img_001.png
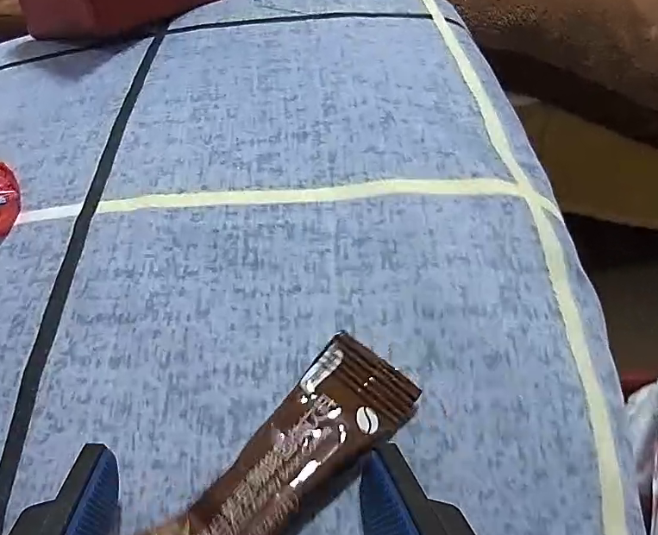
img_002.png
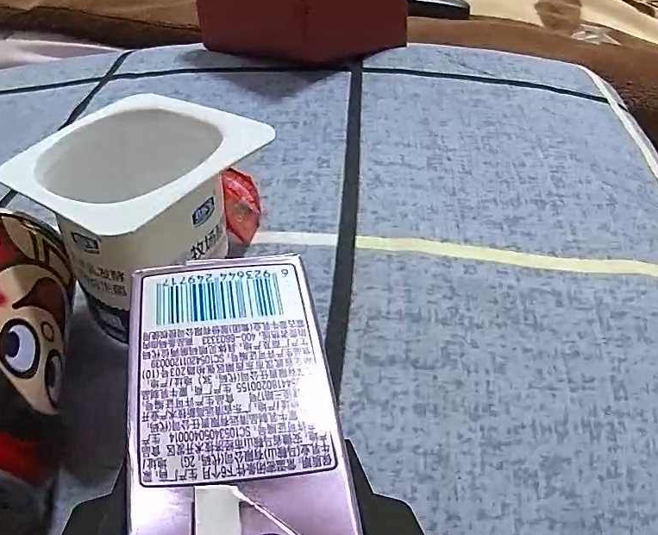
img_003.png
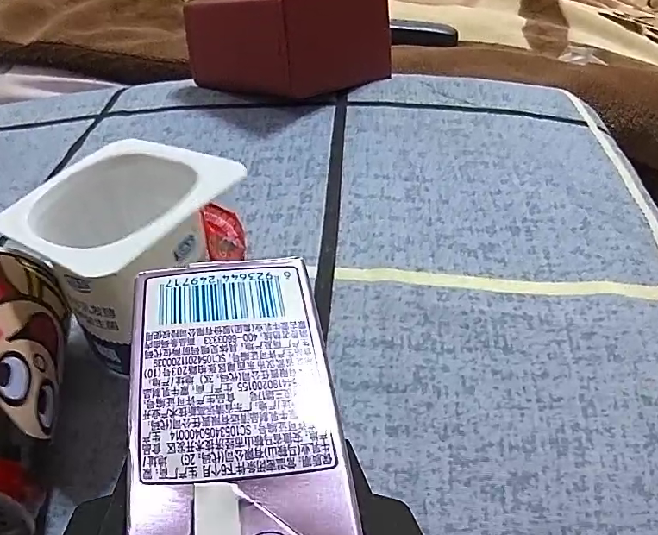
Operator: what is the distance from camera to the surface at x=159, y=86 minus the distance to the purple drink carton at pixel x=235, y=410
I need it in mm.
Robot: It's 269 mm deeper.
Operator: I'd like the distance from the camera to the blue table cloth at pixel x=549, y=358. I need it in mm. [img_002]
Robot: Its depth is about 153 mm.
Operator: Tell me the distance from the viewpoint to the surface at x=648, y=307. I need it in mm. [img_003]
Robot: 182 mm.
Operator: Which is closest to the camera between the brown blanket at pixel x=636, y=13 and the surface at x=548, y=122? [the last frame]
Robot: The surface at x=548, y=122 is closest.
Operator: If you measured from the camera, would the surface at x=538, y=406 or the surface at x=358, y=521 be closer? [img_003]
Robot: Closer: the surface at x=358, y=521
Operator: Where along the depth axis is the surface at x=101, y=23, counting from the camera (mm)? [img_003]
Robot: Approximately 591 mm.
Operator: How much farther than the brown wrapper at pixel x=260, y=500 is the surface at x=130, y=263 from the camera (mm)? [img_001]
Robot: My estimate is 56 mm.
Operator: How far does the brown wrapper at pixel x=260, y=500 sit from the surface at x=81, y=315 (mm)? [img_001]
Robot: I'd say 84 mm.
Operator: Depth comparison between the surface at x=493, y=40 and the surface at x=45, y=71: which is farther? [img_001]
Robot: My answer is the surface at x=493, y=40.
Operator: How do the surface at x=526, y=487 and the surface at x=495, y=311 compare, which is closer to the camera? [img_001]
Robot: The surface at x=526, y=487, I think.
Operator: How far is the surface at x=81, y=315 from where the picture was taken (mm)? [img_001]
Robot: Roughly 150 mm.
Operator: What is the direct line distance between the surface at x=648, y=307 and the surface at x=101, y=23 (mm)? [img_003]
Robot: I'd say 665 mm.
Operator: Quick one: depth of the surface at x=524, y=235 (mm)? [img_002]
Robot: About 193 mm from the camera.
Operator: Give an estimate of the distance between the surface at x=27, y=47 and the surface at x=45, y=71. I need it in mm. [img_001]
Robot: They're about 58 mm apart.
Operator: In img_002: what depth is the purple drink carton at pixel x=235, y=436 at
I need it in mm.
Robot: About 82 mm from the camera.
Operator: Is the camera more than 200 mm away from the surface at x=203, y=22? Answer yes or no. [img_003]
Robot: Yes.
